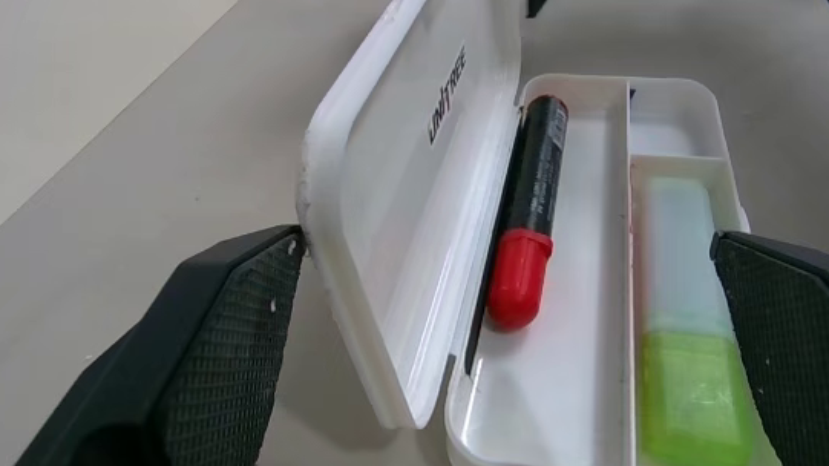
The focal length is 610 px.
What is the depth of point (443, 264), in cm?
18.0
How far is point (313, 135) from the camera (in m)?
0.100
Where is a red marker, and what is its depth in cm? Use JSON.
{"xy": [523, 255], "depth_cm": 18.8}
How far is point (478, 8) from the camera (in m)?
0.216
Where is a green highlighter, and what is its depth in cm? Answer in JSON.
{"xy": [696, 406], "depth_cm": 15.5}
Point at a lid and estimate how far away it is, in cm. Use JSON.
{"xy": [411, 132], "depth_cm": 15.1}
